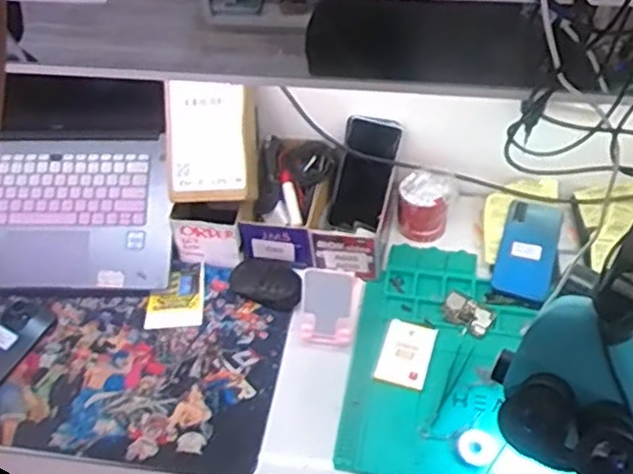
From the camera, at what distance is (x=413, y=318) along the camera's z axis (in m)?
0.933

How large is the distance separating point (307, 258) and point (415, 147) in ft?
0.775

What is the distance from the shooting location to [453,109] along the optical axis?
1007 millimetres

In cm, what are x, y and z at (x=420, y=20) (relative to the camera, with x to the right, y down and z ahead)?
(12.4, -25.7, 82.0)

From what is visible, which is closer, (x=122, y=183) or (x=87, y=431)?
(x=87, y=431)

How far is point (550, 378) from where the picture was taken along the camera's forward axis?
55.0cm

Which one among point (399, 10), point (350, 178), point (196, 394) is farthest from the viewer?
point (350, 178)

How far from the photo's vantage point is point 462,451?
31.55 inches

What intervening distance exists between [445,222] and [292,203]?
0.232 m

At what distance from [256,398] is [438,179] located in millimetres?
398

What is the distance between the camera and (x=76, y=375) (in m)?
0.918

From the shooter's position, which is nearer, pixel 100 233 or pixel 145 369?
pixel 145 369

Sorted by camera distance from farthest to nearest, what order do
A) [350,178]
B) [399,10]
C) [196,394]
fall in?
1. [350,178]
2. [196,394]
3. [399,10]

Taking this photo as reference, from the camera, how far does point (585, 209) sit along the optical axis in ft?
3.272

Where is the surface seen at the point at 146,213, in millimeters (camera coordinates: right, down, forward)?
(-246, -34, 1008)

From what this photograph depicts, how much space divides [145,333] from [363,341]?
299 millimetres

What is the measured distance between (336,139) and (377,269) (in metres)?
0.202

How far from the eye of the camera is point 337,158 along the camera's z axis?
100.9cm

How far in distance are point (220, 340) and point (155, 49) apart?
42.0 cm

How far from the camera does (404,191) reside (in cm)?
99.2

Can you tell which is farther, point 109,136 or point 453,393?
point 109,136

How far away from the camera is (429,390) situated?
34.23 inches

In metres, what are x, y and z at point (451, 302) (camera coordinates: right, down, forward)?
(0.183, 0.088, 0.937)
